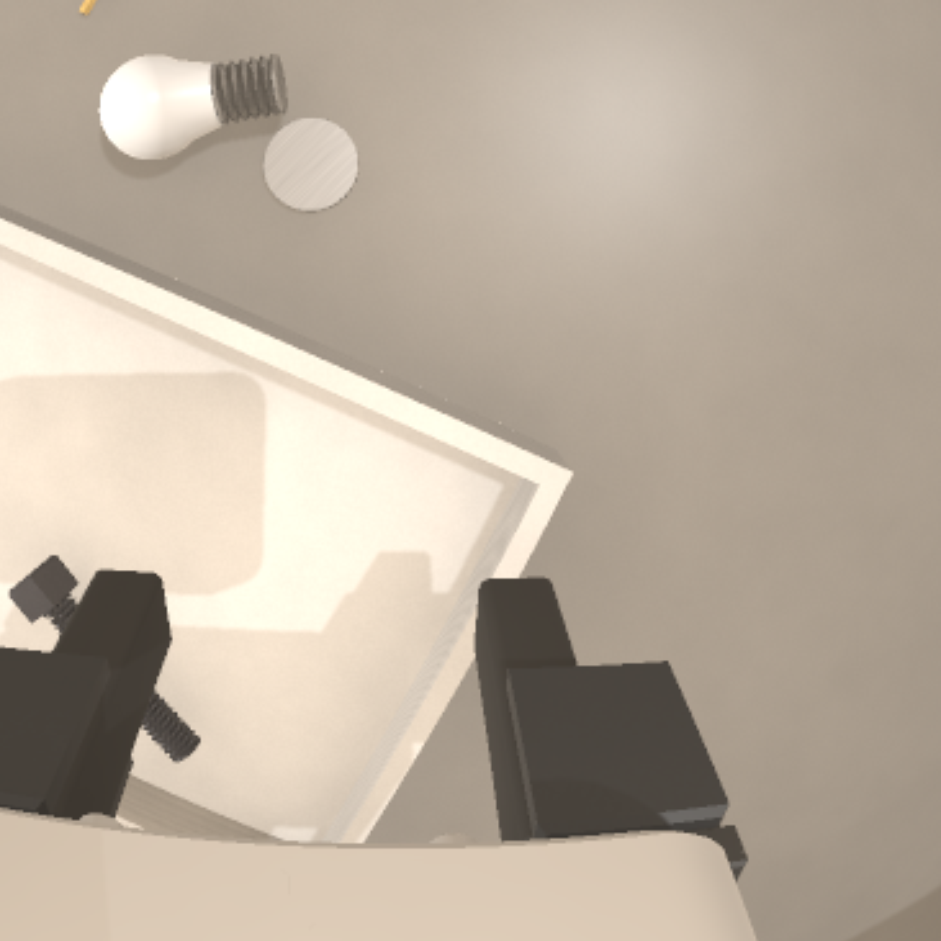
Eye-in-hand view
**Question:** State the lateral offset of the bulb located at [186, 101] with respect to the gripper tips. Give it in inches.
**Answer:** Best guess: 1.2in left.

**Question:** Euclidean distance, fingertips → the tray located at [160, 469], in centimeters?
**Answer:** My estimate: 7.3cm.

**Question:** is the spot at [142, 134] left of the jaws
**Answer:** yes

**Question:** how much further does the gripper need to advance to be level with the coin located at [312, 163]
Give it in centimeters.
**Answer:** Approximately 7.2cm.

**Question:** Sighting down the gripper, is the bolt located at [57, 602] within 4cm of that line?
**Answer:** no

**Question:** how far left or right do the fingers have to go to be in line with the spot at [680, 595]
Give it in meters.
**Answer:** Looks like 0.086m right.

